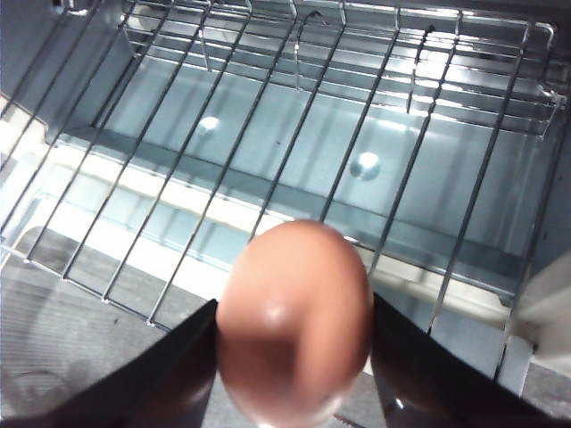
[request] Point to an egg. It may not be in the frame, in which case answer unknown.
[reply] x=294, y=321
